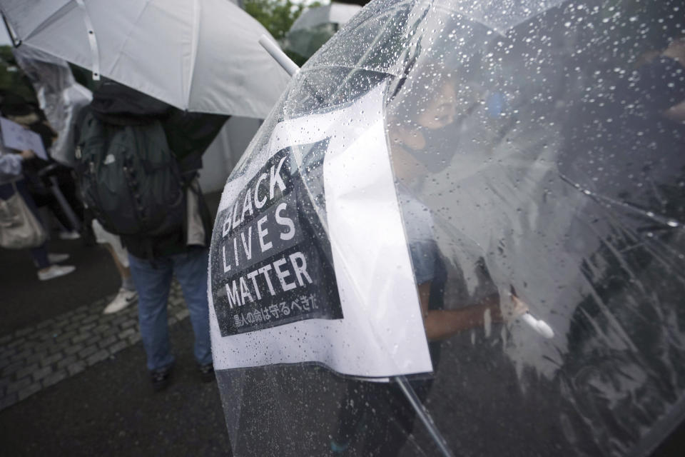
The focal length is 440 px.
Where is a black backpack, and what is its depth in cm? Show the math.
Pixel: (130, 178)
Opposite edges: (87, 113), (168, 232)
Size in the image = sqrt((168 - 87)**2 + (232 - 113)**2) = 144 px
True size ~ 56.7 cm
Depth = focal length * true size / size in the image = 440 * 56.7 / 144 = 173.2 cm
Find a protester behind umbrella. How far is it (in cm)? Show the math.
Pixel: (153, 220)
Opposite edges: (130, 89), (203, 378)
Size in the image = sqrt((203 - 130)**2 + (378 - 89)**2) = 298 px
True size ~ 123.4 cm
Depth = focal length * true size / size in the image = 440 * 123.4 / 298 = 182.2 cm
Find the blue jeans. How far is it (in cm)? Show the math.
Pixel: (158, 297)
Opposite edges: (171, 255), (171, 363)
Size in the image = 363 - 255 = 108 px
True size ~ 51.3 cm
Depth = focal length * true size / size in the image = 440 * 51.3 / 108 = 209.0 cm
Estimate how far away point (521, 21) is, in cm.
72.8
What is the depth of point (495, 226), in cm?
71.7
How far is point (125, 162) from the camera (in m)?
1.72
